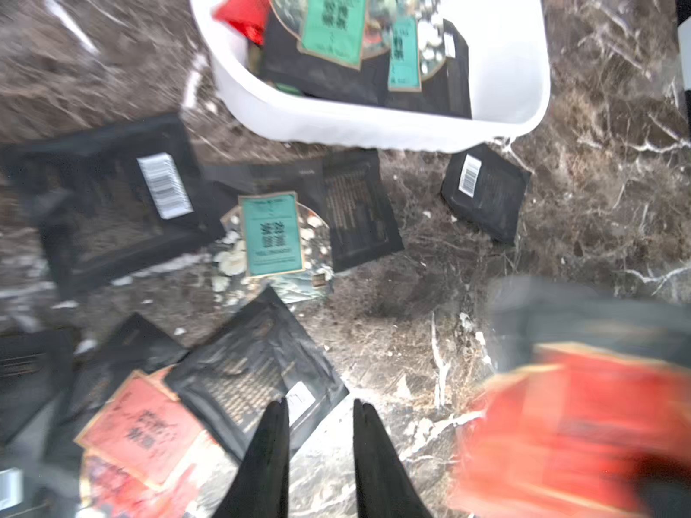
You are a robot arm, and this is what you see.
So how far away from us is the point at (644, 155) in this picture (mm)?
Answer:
404 millimeters.
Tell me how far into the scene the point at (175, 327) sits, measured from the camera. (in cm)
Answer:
16.5 centimeters.
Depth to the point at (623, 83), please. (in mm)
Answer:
399 millimeters.
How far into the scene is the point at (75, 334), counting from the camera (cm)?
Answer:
14.6 centimeters.
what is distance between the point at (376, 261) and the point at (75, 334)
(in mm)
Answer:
187 millimeters.
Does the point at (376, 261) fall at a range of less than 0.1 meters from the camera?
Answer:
No.
